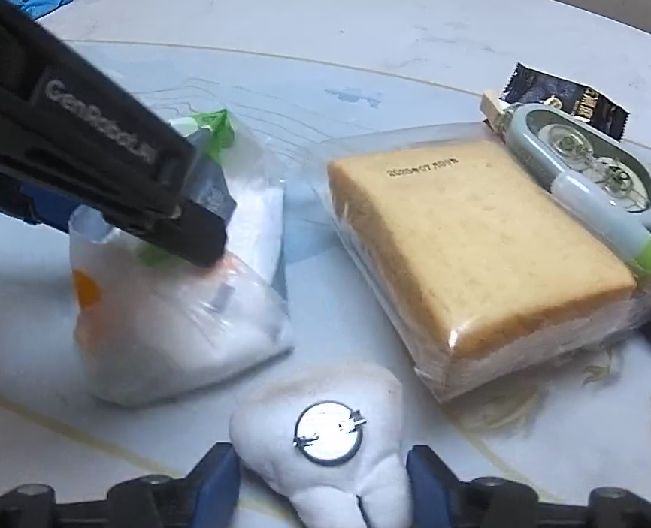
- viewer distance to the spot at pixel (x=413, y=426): 182 mm.
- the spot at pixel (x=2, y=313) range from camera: 209 mm.
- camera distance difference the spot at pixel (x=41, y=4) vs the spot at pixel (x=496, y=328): 323 mm.
